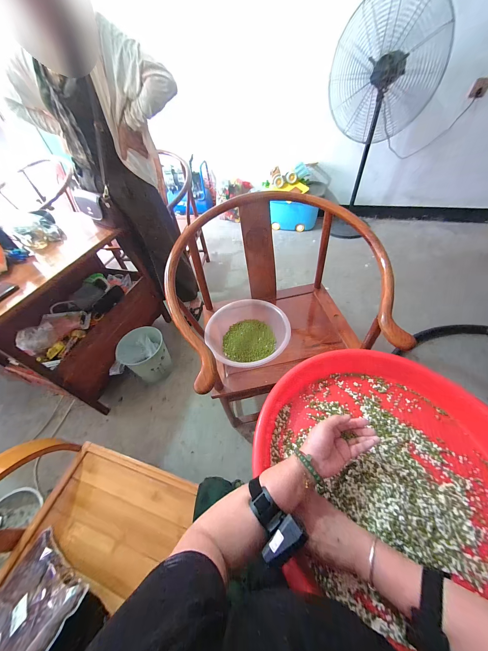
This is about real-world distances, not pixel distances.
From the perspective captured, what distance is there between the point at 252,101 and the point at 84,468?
268.6cm

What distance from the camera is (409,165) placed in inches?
69.05

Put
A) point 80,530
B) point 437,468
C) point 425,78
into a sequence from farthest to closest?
point 425,78, point 80,530, point 437,468

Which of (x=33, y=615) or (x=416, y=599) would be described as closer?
(x=416, y=599)

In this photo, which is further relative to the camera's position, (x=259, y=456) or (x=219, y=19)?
(x=219, y=19)

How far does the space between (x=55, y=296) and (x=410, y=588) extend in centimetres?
137.8

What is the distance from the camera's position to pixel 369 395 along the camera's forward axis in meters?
0.577

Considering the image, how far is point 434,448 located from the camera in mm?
484

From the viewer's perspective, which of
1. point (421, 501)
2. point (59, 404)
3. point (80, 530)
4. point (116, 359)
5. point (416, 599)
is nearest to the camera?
point (416, 599)

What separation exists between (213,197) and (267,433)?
2.467 m

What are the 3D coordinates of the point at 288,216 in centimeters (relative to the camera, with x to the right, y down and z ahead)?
(41.8, -102.7, 209.3)

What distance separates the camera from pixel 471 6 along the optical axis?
51.75 inches

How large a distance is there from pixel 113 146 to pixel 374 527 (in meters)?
1.308

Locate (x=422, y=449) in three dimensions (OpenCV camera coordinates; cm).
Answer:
(39.0, 27.2, 48.7)

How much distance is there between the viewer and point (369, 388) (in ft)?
1.941

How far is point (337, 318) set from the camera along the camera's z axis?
35.37 inches

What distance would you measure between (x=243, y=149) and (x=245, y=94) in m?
0.363

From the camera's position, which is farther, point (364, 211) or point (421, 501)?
point (364, 211)

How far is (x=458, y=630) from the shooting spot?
0.830 ft

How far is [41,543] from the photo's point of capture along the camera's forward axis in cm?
55.9

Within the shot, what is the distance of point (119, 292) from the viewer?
1.145 m

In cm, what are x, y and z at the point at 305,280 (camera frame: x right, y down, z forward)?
(47.9, -35.3, 174.0)

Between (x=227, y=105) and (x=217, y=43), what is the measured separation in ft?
1.104
